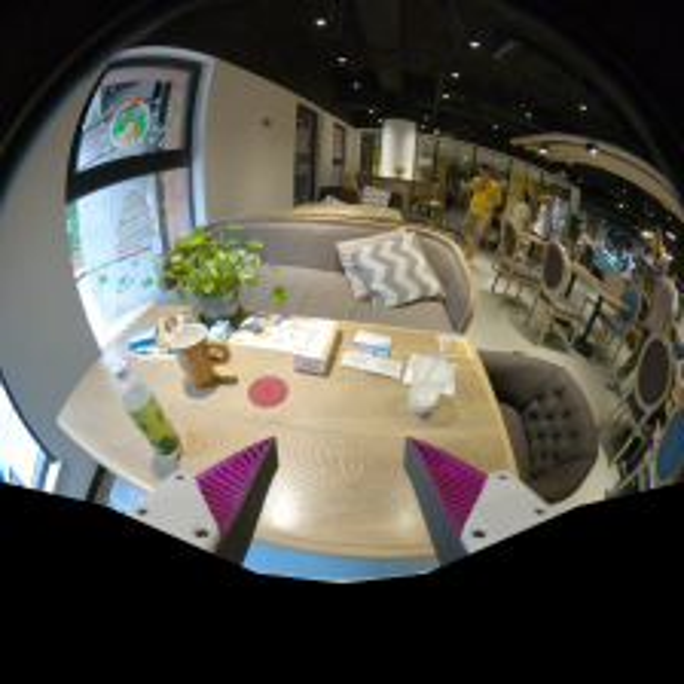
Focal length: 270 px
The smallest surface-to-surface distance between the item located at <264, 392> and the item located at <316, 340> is 4 cm.
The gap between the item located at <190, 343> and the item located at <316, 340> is 14 cm.
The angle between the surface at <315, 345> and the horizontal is 1°.
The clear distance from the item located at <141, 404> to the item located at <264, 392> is 18 cm.
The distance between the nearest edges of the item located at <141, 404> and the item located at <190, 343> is 15 cm.
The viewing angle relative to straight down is 52°.
